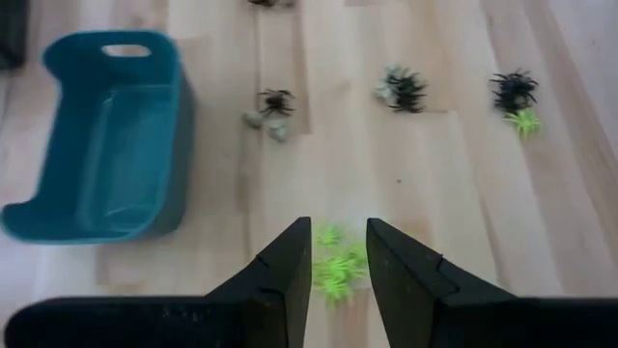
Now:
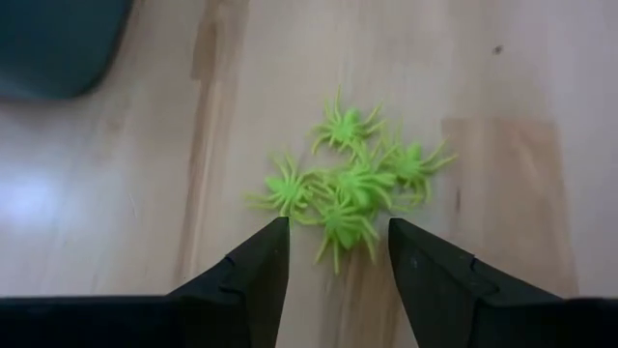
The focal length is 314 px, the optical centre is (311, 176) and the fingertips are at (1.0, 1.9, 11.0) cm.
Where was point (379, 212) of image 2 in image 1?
[351, 280]
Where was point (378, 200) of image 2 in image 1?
[349, 275]
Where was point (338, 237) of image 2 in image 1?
[333, 294]
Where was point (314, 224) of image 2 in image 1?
[320, 290]
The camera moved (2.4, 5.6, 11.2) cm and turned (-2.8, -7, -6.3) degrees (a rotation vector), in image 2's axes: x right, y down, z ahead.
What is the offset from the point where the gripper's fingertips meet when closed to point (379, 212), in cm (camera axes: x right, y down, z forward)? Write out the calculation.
Same point in image 1: (351, 280)
Lens distortion: small
Without the rotation = (351, 280) rotated by (2.8, 7, 6.3) degrees = (379, 271)
Disparity in y = 271 - 212 = 59 px
Pixels from centre = 271 - 176 = 95 px
Depth = (focal length * move down - pixels from centre * move ahead) / disparity = (314 * 5.6 - 95 * 11.2) / 59 = (1758.4 - 1064) / 59 = 694.4 / 59 = 11.8 cm
Right of the camera = (x - centre x) * depth / focal length = (379 - 311) * 11.8 / 314 = 2.6 cm
Down from the camera = (y - centre y) * depth / focal length = (212 - 176) * 11.8 / 314 = 1.4 cm
Offset = (right, down, depth) - fingertips = (2.6, 1.4, 11.8) - (1.0, 1.9, 11.0) = (1.6, -0.5, 0.8) cm
Between the fingers? maybe
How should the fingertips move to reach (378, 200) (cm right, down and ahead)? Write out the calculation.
Same point in image 1: (349, 275)
Lens distortion: small
Without the rotation = (349, 275) rotated by (2.8, 7, 6.3) degrees = (377, 266)
Disparity in y = 266 - 200 = 66 px
Pixels from centre = 266 - 176 = 90 px
Depth = (focal length * move down - pixels from centre * move ahead) / disparity = (314 * 5.6 - 90 * 11.2) / 66 = (1758.4 - 1008) / 66 = 750.4 / 66 = 11.4 cm
Right of the camera = (x - centre x) * depth / focal length = (378 - 311) * 11.4 / 314 = 2.4 cm
Down from the camera = (y - centre y) * depth / focal length = (200 - 176) * 11.4 / 314 = 0.9 cm
Offset = (right, down, depth) - fingertips = (2.4, 0.9, 11.4) - (1.0, 1.9, 11.0) = (1.4, -1.0, 0.4) cm
Between the fingers? maybe
